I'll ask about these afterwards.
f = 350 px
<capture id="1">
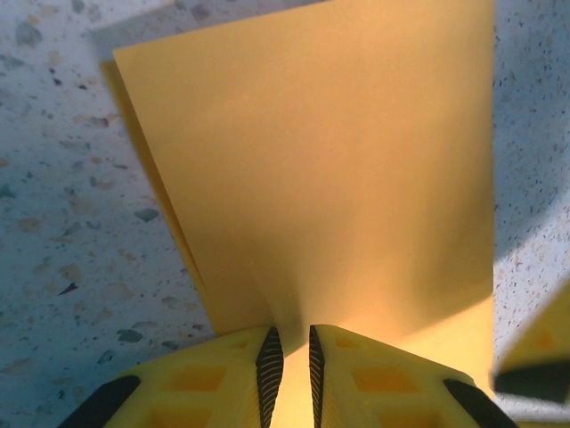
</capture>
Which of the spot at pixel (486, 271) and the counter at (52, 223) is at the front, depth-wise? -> counter at (52, 223)
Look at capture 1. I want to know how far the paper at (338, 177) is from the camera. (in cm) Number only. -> 9.1
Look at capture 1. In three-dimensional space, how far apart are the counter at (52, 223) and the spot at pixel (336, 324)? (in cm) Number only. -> 7.6
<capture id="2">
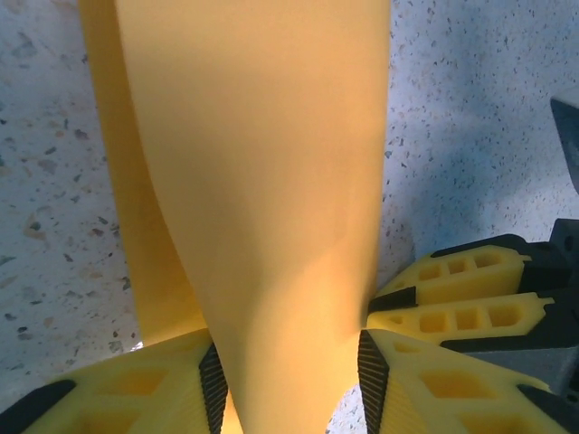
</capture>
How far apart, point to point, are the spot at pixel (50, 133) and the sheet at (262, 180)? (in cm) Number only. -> 5.4
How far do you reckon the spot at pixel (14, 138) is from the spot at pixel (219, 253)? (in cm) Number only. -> 5.4
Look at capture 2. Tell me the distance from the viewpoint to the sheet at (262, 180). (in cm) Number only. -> 10.5
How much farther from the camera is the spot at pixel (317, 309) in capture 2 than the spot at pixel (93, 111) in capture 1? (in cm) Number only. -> 7.0
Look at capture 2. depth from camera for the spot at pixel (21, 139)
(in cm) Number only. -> 7.6
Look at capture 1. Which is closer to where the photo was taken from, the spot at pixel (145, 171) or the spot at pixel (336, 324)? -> spot at pixel (145, 171)
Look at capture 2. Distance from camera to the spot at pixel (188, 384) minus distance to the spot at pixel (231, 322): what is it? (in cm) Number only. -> -4.2
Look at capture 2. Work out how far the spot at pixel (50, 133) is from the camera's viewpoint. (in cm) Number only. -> 7.9
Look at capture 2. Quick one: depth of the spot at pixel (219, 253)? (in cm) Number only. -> 10.1
